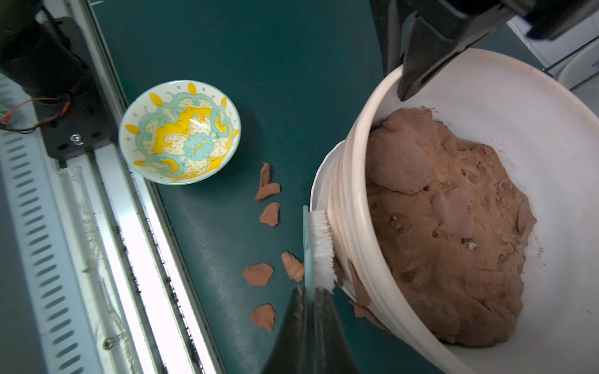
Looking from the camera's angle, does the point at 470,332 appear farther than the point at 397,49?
Yes

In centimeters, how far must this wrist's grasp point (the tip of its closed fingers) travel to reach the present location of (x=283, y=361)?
3.7

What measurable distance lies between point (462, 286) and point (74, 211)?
417mm

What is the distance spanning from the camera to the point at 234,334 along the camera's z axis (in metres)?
0.240

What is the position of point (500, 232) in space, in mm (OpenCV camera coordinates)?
(180, 41, 191)

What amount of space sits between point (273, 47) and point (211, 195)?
261mm

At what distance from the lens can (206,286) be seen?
251 mm

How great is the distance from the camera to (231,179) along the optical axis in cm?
29.1

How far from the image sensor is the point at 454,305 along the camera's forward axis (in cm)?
16.2

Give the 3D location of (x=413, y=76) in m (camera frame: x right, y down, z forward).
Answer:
(0.070, -0.063, 0.133)

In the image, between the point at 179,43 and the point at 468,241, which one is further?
the point at 179,43

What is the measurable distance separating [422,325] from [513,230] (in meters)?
0.173

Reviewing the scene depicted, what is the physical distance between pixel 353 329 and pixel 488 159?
23.1 cm

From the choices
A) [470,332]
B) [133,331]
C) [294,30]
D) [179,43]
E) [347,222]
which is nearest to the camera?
[347,222]

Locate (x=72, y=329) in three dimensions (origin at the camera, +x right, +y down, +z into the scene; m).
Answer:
(-0.245, 0.145, 0.223)

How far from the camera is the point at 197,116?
0.292m

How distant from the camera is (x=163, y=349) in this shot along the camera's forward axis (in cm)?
22.7

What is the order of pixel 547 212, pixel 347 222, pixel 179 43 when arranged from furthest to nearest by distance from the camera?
pixel 179 43, pixel 547 212, pixel 347 222

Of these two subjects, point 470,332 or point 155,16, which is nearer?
point 470,332

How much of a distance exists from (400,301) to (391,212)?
88 mm

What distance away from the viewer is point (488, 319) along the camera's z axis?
16.2cm

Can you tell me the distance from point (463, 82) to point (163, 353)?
0.389 metres

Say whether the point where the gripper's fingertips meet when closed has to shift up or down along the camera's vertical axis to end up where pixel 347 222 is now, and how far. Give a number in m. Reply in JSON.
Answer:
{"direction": "up", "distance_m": 0.029}

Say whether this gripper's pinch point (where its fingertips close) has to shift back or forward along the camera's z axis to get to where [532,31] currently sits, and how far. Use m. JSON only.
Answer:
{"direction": "back", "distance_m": 0.019}

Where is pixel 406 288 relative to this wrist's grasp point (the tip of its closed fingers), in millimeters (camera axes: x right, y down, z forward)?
(79, 25, 67)

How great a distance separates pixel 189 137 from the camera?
290 millimetres

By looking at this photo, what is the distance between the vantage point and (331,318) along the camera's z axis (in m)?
0.069
